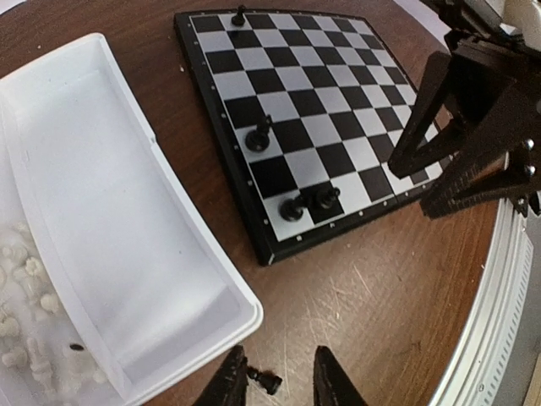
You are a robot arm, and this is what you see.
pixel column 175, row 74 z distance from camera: 24.1 cm
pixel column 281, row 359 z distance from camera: 19.6 cm
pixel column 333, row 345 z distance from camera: 21.1 cm
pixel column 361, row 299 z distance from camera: 23.2 cm
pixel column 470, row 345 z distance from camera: 25.6 cm
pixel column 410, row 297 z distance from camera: 24.8 cm
